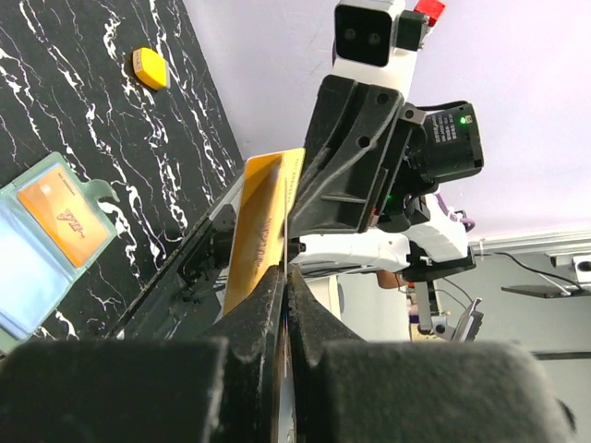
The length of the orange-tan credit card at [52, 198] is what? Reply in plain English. Estimated 3.4 in.
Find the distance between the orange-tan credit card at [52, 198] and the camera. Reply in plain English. 13.0 in, roughly.
